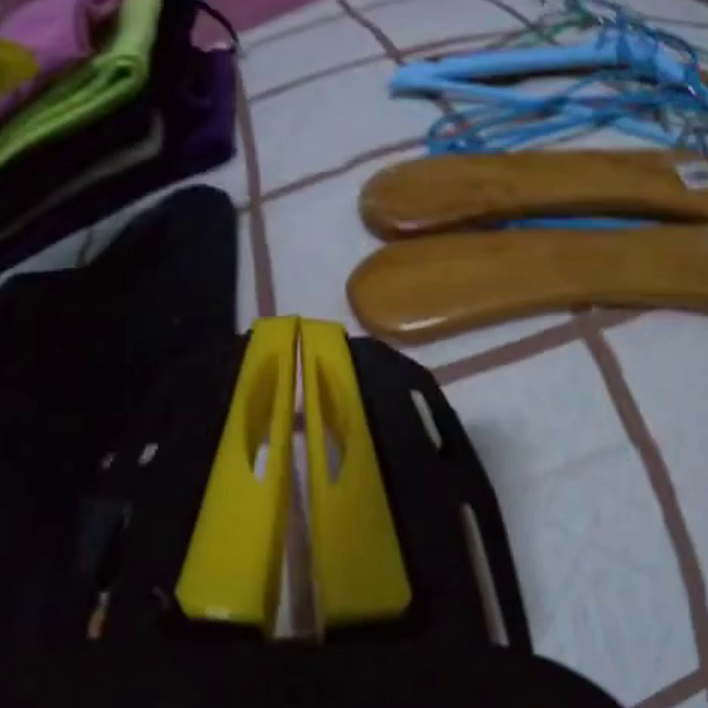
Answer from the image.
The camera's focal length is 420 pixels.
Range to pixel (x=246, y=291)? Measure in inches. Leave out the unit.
14.7
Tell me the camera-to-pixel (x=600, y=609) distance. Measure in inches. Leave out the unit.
8.3
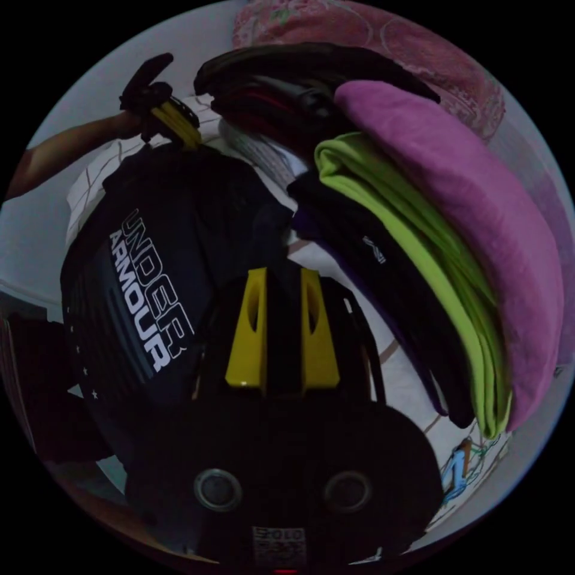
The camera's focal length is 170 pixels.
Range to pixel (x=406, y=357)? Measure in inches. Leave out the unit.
10.5
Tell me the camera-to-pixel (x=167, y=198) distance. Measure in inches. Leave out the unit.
11.5
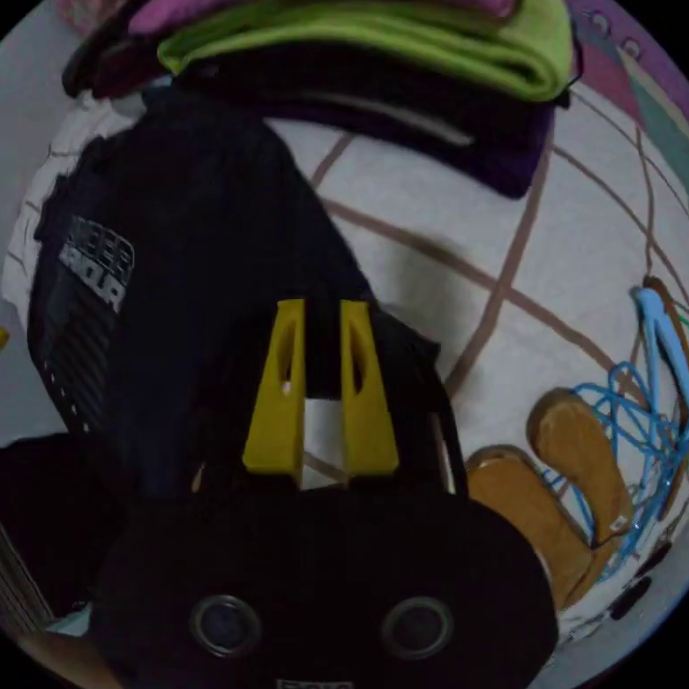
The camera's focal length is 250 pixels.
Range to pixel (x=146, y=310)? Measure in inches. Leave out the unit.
10.7
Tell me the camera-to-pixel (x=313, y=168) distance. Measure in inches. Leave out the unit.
9.9
